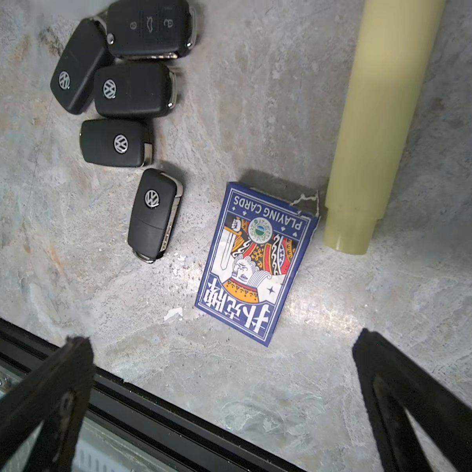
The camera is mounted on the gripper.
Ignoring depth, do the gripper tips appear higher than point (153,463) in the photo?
Yes.
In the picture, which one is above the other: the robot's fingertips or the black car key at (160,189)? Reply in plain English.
The black car key at (160,189) appears above the robot's fingertips in the picture.
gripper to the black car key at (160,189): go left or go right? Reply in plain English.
The answer is left.
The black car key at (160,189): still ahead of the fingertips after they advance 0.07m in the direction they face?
Yes
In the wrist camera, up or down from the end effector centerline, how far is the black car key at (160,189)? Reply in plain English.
0.027m up in the wrist view.
